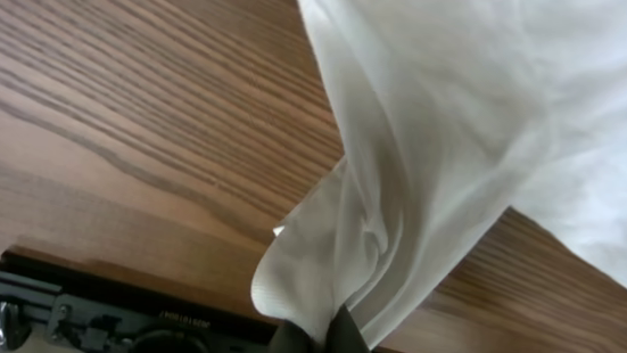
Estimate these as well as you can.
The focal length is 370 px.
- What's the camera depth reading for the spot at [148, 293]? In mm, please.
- 326 millimeters
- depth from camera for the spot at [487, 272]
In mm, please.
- 348 millimeters
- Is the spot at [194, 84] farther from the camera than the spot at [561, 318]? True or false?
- false
